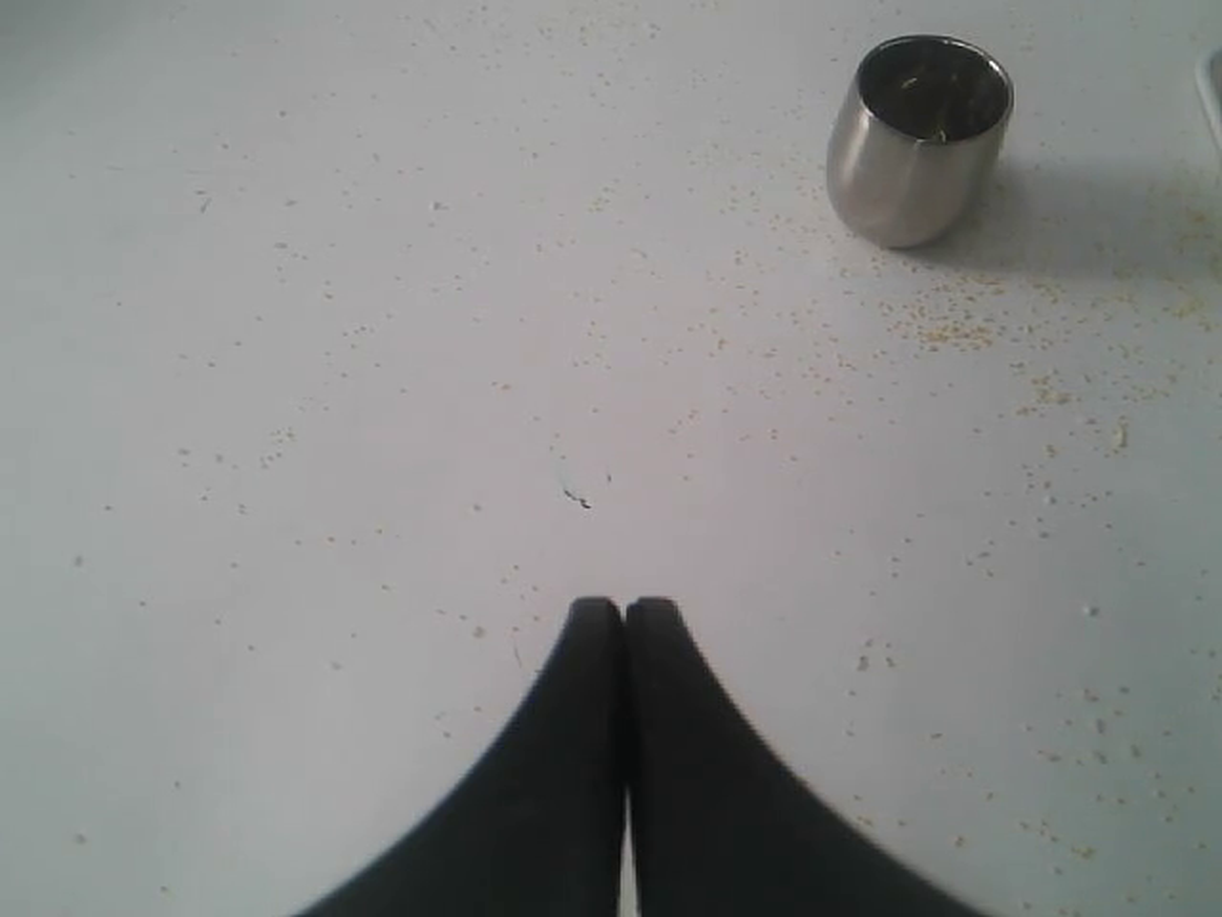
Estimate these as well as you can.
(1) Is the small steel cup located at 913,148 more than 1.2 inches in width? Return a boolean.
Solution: true
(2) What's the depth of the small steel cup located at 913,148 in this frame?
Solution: 394 millimeters
